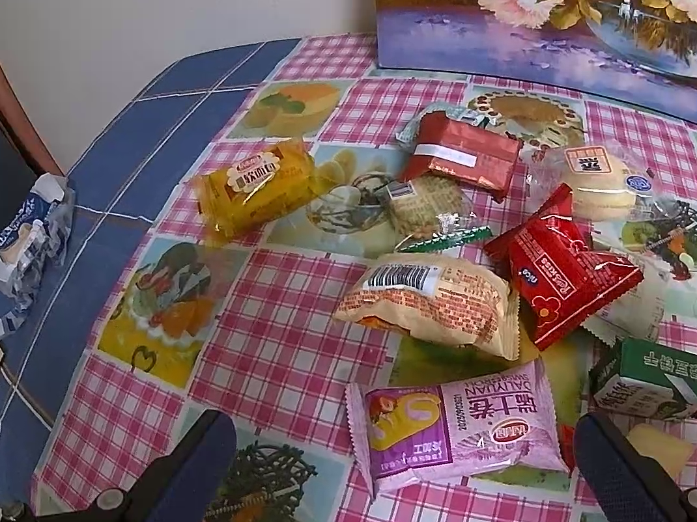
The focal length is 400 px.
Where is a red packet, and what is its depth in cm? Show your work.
Location: (477, 156)
Endpoints: (416, 144), (511, 179)
Span in the image = √((511 − 416)² + (179 − 144)²) = 101 px
Real span ≈ 7.1 cm
Depth = focal length × real span ÷ span in the image = 400 × 7.1 ÷ 101 = 28.1 cm
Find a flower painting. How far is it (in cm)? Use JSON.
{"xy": [655, 12], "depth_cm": 25.8}
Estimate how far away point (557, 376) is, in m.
0.21
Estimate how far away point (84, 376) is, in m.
0.25
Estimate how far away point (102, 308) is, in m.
0.28
